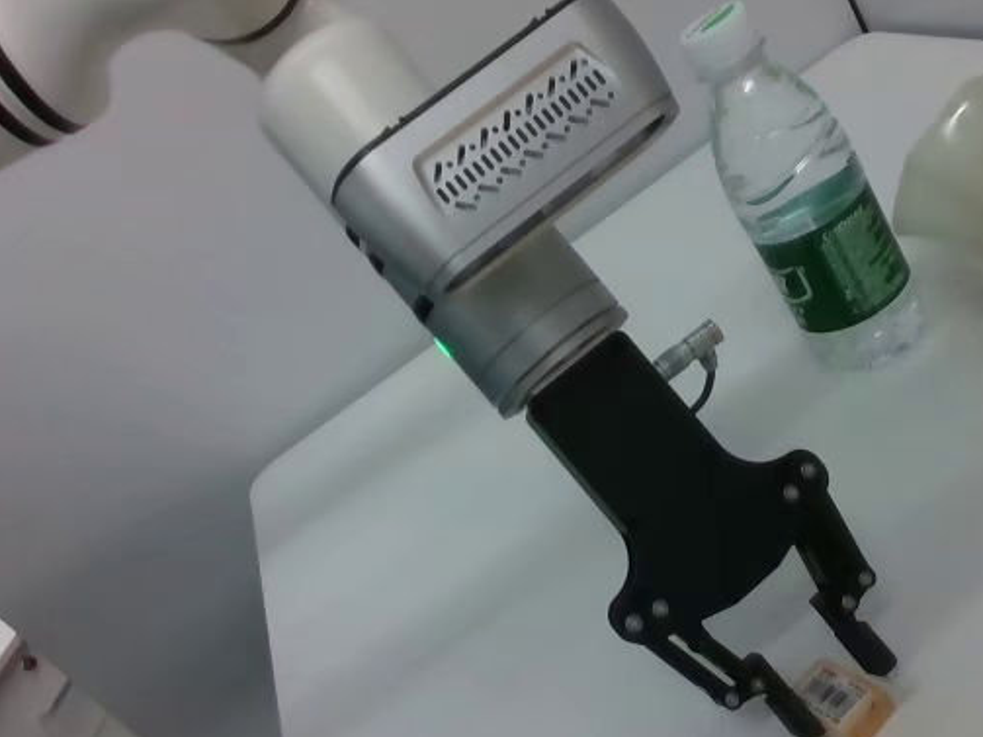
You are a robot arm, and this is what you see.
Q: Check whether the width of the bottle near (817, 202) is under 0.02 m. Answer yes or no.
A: No.
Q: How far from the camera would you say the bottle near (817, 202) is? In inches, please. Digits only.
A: 20.9
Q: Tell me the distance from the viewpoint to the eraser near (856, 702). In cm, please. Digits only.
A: 40.3
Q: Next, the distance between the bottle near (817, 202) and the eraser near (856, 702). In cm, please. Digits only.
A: 23.5
